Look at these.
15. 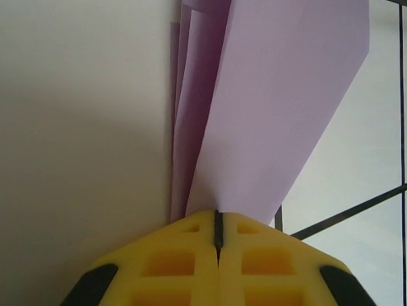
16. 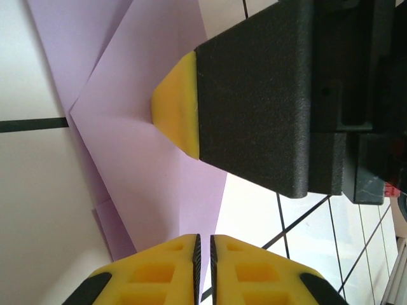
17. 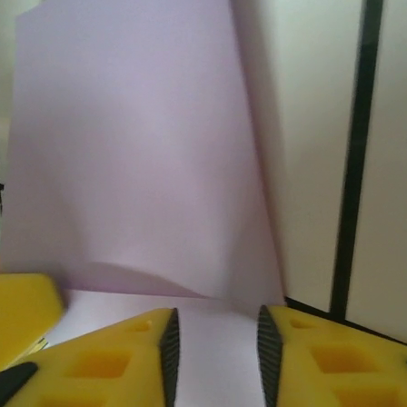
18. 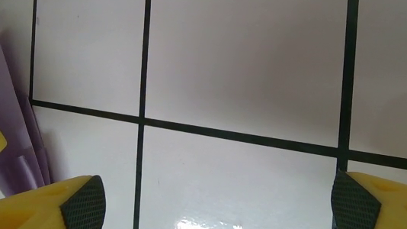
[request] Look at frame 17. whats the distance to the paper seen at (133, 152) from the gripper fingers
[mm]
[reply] 61
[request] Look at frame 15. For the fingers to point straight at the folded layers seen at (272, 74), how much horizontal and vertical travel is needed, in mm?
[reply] 18 right, 34 up
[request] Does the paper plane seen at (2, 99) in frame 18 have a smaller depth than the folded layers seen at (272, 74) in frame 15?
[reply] no
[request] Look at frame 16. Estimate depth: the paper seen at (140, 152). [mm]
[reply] 118
